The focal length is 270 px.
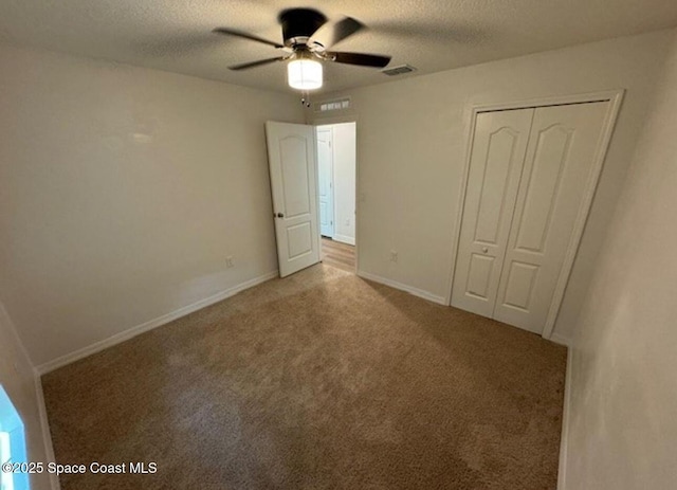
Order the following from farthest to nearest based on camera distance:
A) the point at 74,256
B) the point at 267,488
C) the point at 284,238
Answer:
the point at 284,238
the point at 74,256
the point at 267,488

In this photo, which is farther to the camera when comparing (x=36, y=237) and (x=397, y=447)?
(x=36, y=237)

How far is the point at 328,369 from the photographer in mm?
2131

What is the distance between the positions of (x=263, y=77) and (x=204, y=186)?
122cm

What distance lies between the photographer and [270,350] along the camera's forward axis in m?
2.35

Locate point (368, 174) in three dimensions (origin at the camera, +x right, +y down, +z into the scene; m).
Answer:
(0.36, -0.84, 3.25)

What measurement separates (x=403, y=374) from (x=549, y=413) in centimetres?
92

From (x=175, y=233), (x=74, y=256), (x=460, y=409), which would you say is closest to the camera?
(x=460, y=409)

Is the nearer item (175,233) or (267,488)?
(267,488)

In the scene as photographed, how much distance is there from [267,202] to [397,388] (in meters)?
2.51

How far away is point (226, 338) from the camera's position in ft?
8.26

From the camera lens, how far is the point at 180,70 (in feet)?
7.82

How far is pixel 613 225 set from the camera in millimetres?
1901

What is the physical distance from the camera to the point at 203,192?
2826 millimetres

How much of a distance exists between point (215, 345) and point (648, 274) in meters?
2.76

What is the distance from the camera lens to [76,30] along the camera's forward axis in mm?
1592

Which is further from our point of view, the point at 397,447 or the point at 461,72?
the point at 461,72

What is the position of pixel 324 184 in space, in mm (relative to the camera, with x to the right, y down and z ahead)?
(-279, -1177, 5367)

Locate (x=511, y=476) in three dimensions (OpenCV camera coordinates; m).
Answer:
(0.89, 1.20, 1.42)

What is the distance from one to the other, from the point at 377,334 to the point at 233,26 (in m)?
2.50

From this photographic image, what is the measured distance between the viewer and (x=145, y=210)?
2.47 m

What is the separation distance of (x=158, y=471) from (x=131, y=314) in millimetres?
1546

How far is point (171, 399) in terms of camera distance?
6.18 ft
